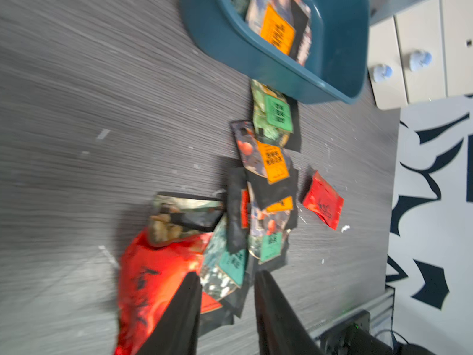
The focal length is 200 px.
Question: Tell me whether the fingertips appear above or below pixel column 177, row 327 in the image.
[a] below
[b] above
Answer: [b] above

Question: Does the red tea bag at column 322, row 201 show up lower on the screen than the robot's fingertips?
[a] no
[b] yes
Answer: [a] no

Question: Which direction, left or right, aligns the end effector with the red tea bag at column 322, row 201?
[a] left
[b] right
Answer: [b] right

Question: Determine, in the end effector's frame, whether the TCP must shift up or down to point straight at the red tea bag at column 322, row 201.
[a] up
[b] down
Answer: [b] down

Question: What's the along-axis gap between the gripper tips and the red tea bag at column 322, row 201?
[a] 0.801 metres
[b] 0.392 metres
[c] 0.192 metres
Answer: [c] 0.192 metres

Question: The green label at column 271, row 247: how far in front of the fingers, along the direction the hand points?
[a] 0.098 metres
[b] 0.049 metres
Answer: [a] 0.098 metres

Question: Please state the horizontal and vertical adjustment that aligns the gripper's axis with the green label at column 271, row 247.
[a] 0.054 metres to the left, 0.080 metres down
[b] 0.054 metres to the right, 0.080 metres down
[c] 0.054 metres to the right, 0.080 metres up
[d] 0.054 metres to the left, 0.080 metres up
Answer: [b] 0.054 metres to the right, 0.080 metres down

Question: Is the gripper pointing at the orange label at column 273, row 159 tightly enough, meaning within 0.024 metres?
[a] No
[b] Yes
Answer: [a] No

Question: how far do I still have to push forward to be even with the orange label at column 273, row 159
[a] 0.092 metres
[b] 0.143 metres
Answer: [b] 0.143 metres

